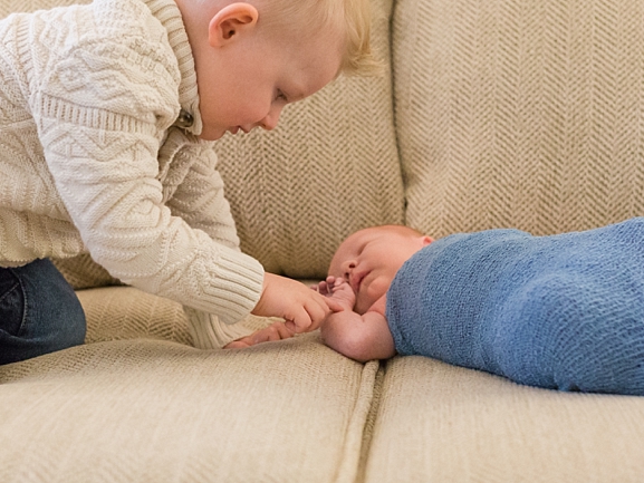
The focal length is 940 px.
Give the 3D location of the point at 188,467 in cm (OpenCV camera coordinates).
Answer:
(-11, 18, 74)

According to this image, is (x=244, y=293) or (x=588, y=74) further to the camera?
(x=588, y=74)

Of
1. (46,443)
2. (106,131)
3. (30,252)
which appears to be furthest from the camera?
(30,252)

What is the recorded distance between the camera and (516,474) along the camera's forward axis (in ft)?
2.44

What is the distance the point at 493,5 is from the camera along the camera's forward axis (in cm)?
139

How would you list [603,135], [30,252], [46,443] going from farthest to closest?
1. [603,135]
2. [30,252]
3. [46,443]

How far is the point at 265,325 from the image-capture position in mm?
1331

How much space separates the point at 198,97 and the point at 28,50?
20cm

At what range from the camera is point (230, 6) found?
1.02 m

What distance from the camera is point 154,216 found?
39.8 inches

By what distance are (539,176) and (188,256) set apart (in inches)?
22.5

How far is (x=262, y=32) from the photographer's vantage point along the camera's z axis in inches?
41.4

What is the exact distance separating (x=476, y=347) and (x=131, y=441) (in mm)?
421

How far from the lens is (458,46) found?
4.55ft

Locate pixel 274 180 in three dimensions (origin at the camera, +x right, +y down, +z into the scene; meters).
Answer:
(-0.07, -0.09, 1.36)

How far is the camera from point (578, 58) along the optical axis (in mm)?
1362

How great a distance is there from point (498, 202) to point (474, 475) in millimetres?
672

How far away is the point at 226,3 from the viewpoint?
1.04 meters

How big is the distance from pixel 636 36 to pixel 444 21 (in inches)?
10.6

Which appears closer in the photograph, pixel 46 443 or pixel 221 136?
pixel 46 443

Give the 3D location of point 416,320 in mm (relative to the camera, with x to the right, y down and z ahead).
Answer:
(111, 93, 1123)

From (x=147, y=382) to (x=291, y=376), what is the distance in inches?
6.1

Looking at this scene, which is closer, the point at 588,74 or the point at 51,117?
the point at 51,117
